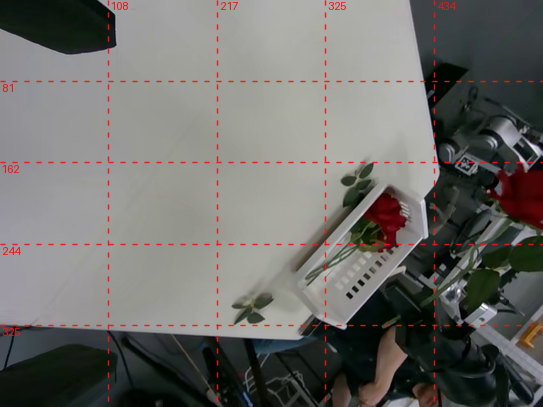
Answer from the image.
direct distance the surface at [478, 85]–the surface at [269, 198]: 2952 millimeters
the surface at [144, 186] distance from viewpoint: 428 millimeters
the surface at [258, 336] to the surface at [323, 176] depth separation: 227 millimeters
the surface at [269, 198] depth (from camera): 603 millimeters
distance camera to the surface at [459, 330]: 478 millimeters
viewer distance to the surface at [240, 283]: 697 millimeters
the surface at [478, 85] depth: 2772 millimeters
